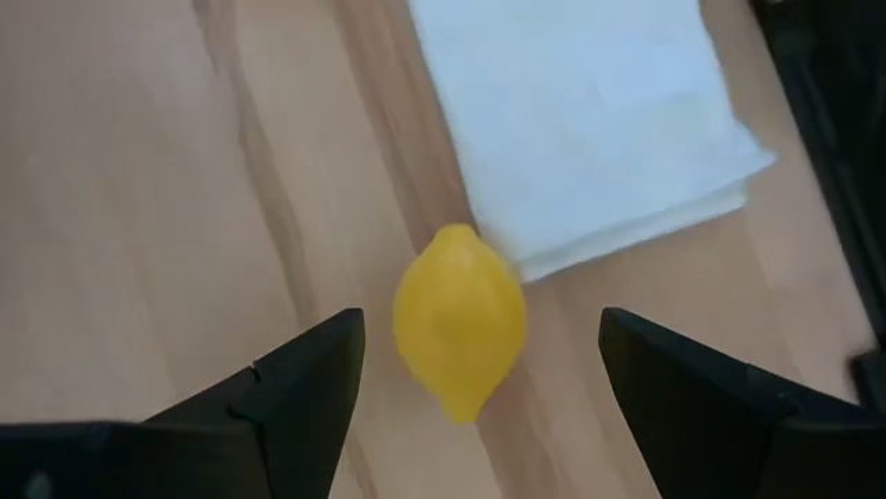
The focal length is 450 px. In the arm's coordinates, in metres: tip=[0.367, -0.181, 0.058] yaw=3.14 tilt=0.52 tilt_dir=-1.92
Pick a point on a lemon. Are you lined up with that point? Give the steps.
Lemon: at (460, 322)
Where the gripper would land: (456, 328)
Offset right in the image ≈ 0.001 m
Offset up in the image ≈ 0.002 m
Image right, in the arm's axes = (cos(yaw), sin(yaw)) = (cos(3.14), sin(3.14)) = (-1.000, 0.002)
Image up, in the arm's axes = (-sin(yaw), cos(yaw)) = (-0.002, -1.000)
Move = offset right * image right + offset up * image up = 0.001 * (-1.000, 0.002) + 0.002 * (-0.002, -1.000) = (-0.001, -0.002) m
New position = tip + move = (0.367, -0.181) + (-0.001, -0.002) = (0.366, -0.183) m
Distance to move = sqrt((-0.001)^2 + (-0.002)^2) = 0.002 m
Lined up (within 0.02 m)? 0.002 < 0.02, so yes
